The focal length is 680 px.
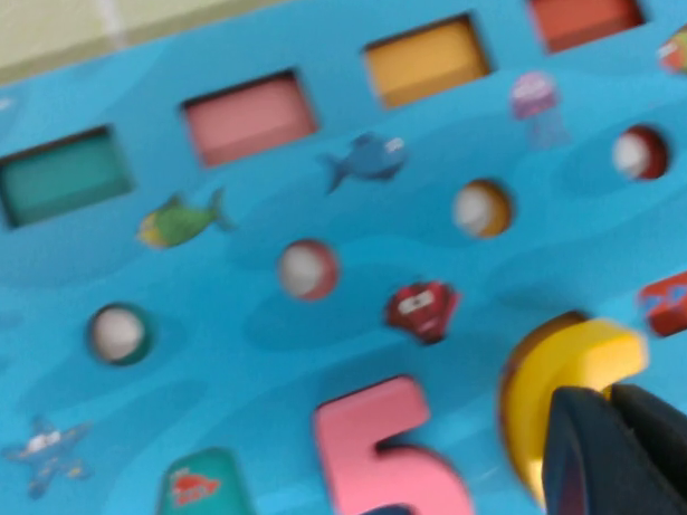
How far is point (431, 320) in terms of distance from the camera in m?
0.138

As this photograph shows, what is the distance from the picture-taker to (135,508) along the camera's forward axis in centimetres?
13.2

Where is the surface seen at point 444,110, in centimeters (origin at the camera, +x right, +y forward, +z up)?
(2.1, 14.0, 3.0)

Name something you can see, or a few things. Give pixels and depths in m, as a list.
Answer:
- board (266, 325): 0.135 m

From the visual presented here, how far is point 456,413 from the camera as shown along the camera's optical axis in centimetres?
13.9

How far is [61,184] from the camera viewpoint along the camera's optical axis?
13.5cm

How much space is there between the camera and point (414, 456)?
13.3 centimetres

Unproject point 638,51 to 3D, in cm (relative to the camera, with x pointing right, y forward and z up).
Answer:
(6.2, 14.5, 4.4)

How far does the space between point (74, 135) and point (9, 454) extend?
6.2cm

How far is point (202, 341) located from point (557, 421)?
0.067 metres

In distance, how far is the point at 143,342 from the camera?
5.26 inches

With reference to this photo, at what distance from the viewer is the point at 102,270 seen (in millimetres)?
132

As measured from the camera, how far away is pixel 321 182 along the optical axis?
0.449ft

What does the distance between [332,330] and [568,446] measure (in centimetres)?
5.1

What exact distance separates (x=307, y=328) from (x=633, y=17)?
9.8 cm
